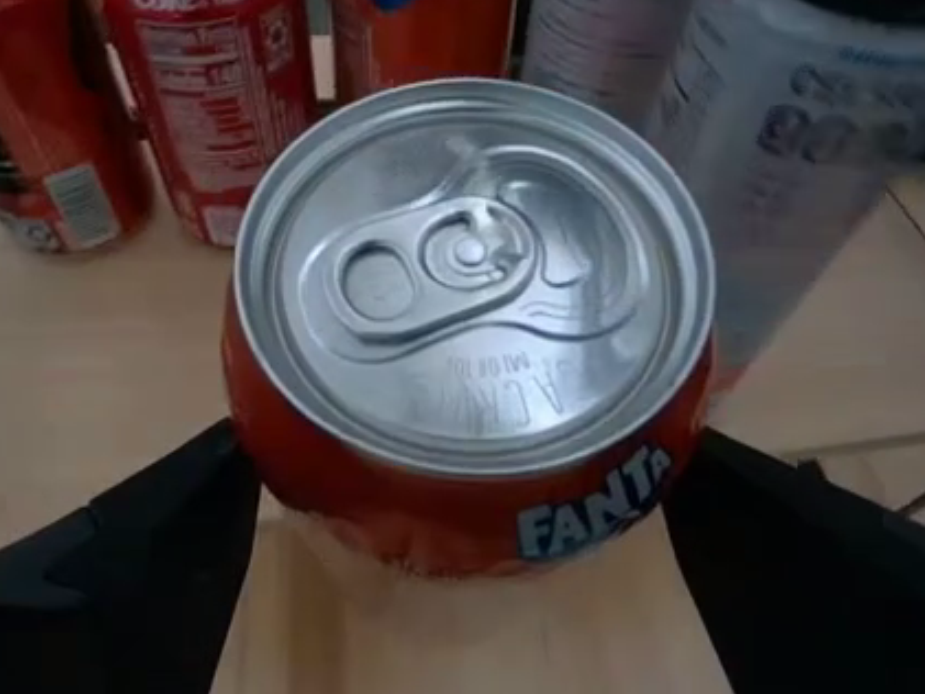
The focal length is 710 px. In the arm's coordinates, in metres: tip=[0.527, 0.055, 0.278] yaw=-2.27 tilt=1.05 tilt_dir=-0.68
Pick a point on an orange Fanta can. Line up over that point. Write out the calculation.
Orange Fanta can: pixel (471, 312)
Spot straight below the gripper: (463, 455)
Gap right in the image ≈ -0.001 m
Gap up in the image ≈ -0.003 m
Image right, in the arm's axes = (cos(yaw), sin(yaw)) = (cos(-2.27), sin(-2.27)) = (-0.644, -0.765)
Image up, in the arm's axes = (-sin(yaw), cos(yaw)) = (0.765, -0.644)
Move = gap right × image right + gap up × image up = -0.001 × (-0.644, -0.765) + (-0.003) × (0.765, -0.644) = (-0.002, 0.003) m
New position = tip + move = (0.527, 0.055) + (-0.002, 0.003) = (0.525, 0.058) m
Distance to move = √((-0.002)² + 0.003²) = 0.004 m
Lined up already (within 0.02 m)? 0.004 < 0.02, so yes
